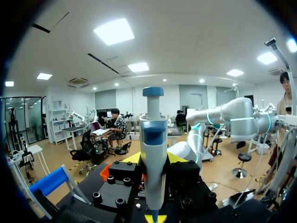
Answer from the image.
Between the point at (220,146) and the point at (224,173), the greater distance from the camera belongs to the point at (220,146).
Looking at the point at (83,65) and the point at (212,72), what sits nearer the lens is the point at (83,65).
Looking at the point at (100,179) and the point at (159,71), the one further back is the point at (159,71).
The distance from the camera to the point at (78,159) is 4.3 feet.
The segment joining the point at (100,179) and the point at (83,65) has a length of 9.5 feet.
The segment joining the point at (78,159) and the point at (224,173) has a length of 9.3 feet.
